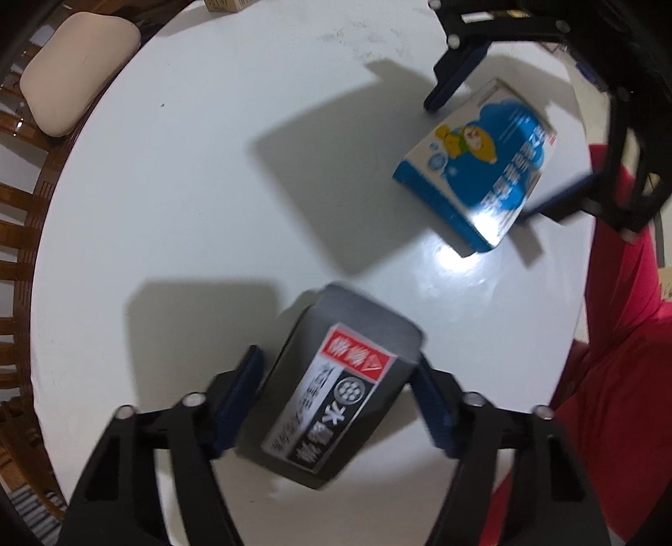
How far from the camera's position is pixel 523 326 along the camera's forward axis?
0.127m

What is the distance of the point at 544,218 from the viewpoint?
129 millimetres

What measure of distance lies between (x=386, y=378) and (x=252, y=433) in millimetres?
63

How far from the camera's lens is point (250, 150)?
128 millimetres

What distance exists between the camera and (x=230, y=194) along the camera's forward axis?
0.419 feet

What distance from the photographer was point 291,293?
12.7 centimetres

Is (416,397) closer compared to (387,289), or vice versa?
(416,397)

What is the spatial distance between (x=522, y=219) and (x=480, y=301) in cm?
6.2

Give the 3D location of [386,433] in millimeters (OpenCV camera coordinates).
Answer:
(29, 85, 125)

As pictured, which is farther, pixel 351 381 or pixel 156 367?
pixel 156 367

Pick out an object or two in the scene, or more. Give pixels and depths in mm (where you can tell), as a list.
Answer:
- beige cushion (80, 67)
- dark grey box (336, 399): 94 mm
- round white table (189, 189): 128 mm

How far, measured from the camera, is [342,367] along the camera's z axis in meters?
0.095

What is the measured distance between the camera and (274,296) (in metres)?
0.127

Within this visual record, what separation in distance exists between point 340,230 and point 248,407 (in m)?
0.092

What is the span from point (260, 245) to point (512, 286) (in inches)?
5.73

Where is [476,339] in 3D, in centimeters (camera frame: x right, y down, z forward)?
(8.1, 3.2, 12.7)

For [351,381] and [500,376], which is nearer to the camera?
[351,381]

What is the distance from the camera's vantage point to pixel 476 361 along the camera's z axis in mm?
127
